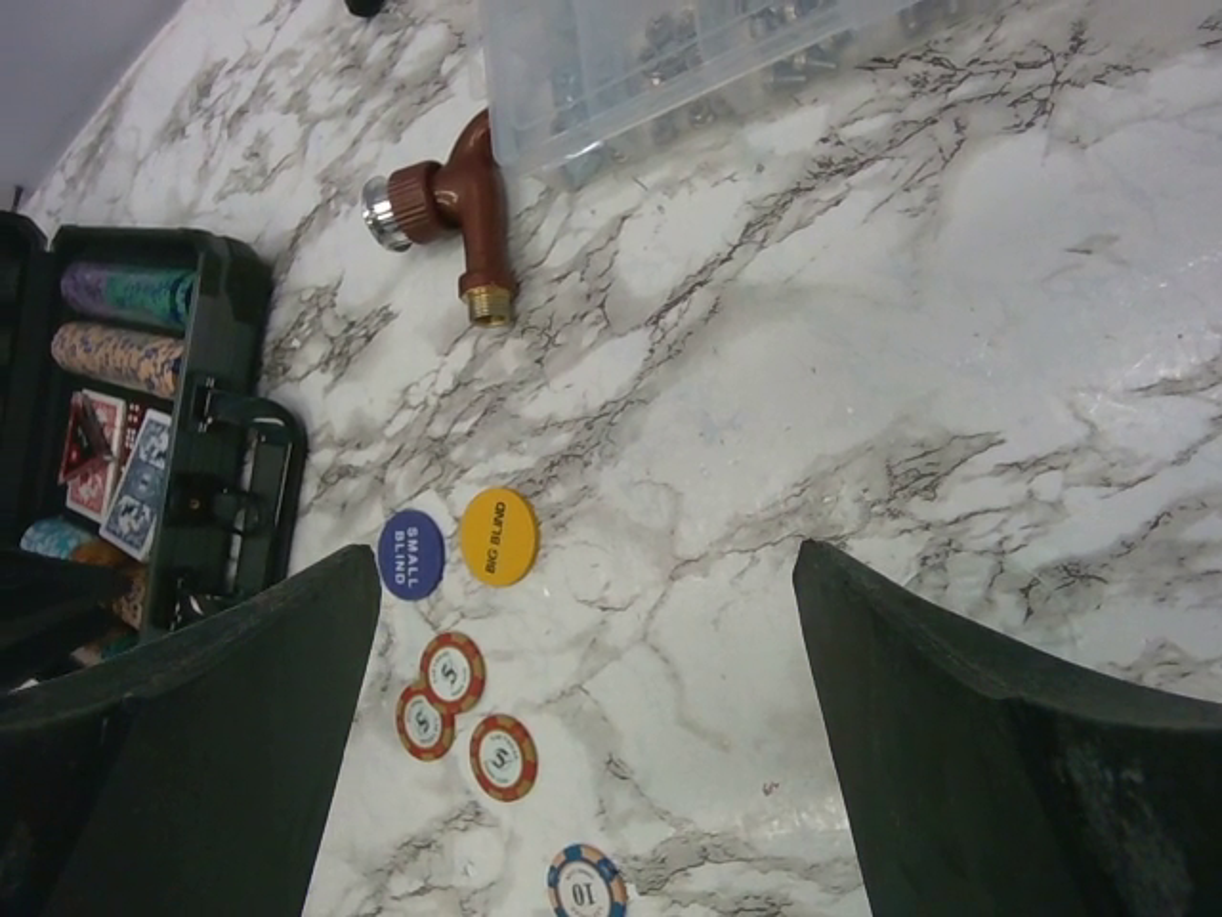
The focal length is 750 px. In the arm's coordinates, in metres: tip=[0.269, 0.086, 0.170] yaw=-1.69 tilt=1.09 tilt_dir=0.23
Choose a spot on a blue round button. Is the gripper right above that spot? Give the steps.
Blue round button: pixel (409, 545)
Going straight down, the gripper lands at: (831, 553)
Error right in the picture ≈ -0.220 m
Error up in the picture ≈ 0.005 m
Picture right, in the arm's axes = (cos(yaw), sin(yaw)) = (cos(-1.69), sin(-1.69)) = (-0.119, -0.993)
Picture up, in the arm's axes = (-sin(yaw), cos(yaw)) = (0.993, -0.119)
Move = error right * picture right + error up * picture up = -0.220 * (-0.119, -0.993) + 0.005 * (0.993, -0.119) = (0.031, 0.218) m
New position = tip + move = (0.269, 0.086) + (0.031, 0.218) = (0.300, 0.304) m
Distance to move = sqrt(0.031^2 + 0.218^2) = 0.220 m
Lined up (within 0.02 m)? 0.220 >= 0.02, so no
